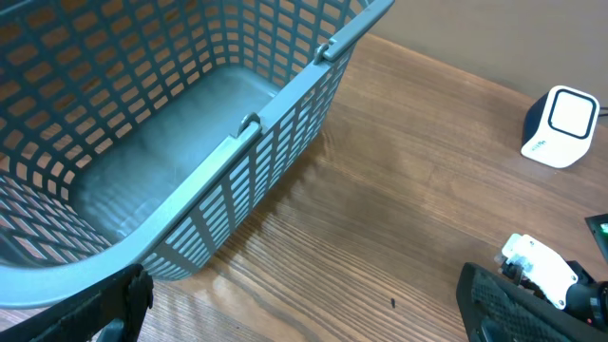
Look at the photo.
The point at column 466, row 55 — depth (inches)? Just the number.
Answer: 26.8
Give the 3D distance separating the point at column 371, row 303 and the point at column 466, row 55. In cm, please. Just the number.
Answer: 57.5
